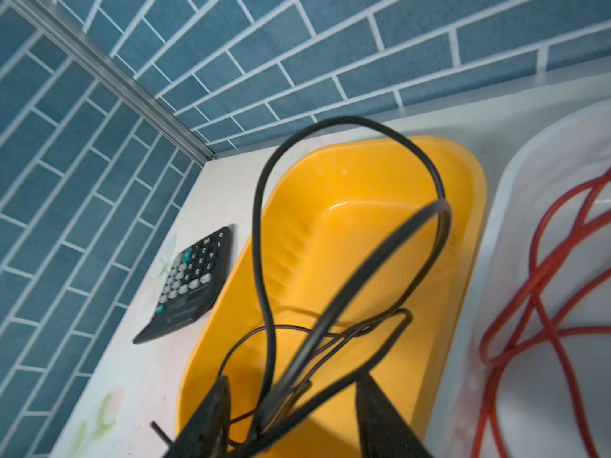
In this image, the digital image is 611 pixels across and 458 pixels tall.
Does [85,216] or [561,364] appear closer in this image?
[561,364]

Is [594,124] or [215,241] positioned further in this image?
[215,241]

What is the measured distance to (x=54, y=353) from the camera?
0.405m

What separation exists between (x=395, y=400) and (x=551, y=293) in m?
0.108

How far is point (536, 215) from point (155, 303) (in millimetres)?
463

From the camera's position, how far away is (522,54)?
0.246m

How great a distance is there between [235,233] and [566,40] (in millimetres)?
370

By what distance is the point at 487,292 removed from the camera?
12.6 cm

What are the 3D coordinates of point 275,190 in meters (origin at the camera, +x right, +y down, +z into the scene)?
(-0.029, -0.033, 0.246)

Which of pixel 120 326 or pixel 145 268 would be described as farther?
pixel 145 268

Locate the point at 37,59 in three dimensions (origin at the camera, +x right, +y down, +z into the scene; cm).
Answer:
(-41.5, -24.6, 38.5)

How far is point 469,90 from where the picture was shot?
0.286m

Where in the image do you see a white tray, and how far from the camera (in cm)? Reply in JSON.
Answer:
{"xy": [512, 178], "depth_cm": 13.9}

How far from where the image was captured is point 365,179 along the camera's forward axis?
0.791 feet

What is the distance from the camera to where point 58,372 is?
40.9cm

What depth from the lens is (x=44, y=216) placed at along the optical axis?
15.45 inches

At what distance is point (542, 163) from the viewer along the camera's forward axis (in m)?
0.149

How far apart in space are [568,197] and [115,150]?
1.974 ft

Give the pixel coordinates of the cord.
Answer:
[353,321]
